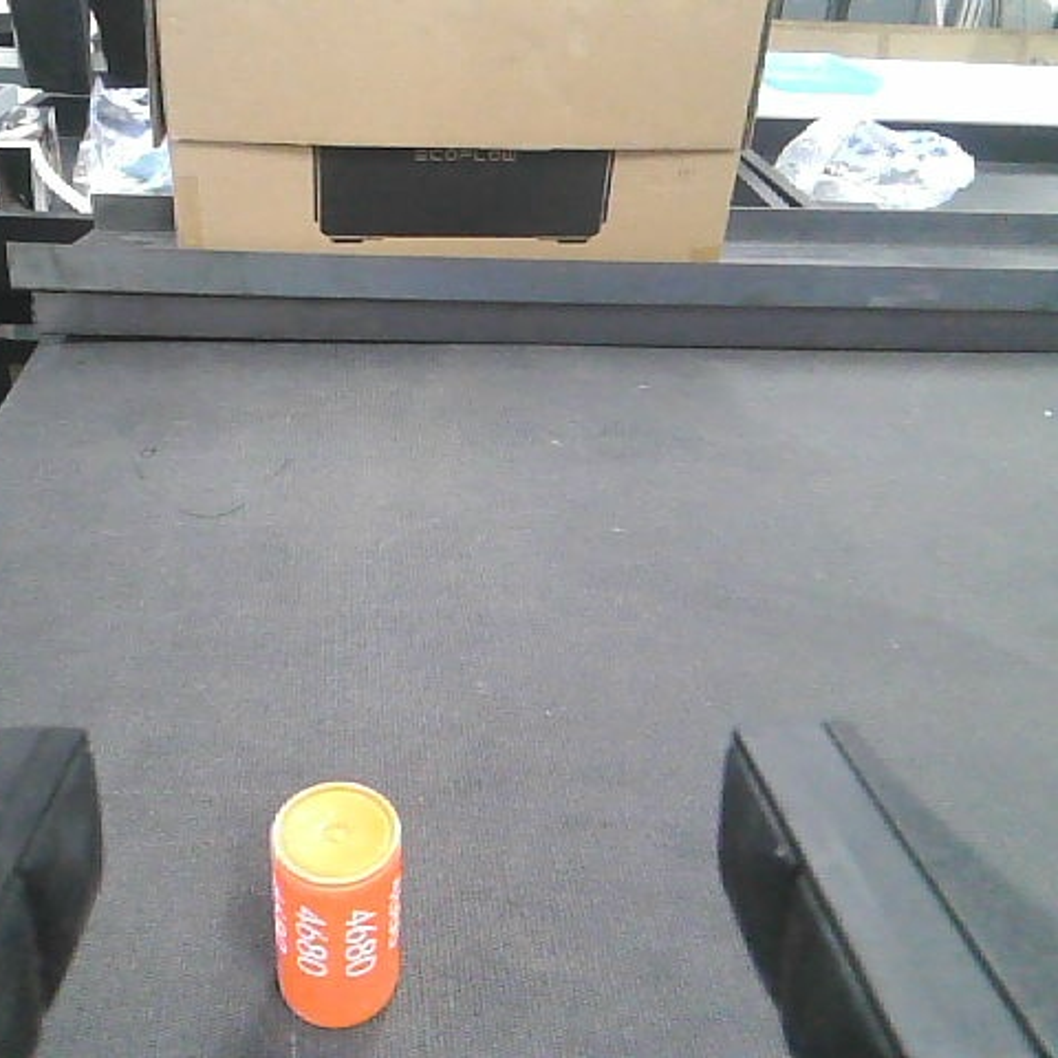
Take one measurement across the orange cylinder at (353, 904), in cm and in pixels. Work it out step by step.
Physical span: about 4.3 cm
Endpoints: (274, 904), (400, 904)
Span in the image = 400 - 274 = 126 px
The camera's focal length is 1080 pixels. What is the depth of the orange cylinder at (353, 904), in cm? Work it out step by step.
Depth = focal length * physical span / span in the image = 1080 * 4.3 / 126 = 36.9 cm
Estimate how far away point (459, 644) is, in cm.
58.0
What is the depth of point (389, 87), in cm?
81.3
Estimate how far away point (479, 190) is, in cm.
86.6
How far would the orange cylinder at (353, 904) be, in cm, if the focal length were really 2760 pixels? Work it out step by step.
Depth = focal length * physical span / span in the image = 2760 * 4.3 / 126 = 94.2 cm
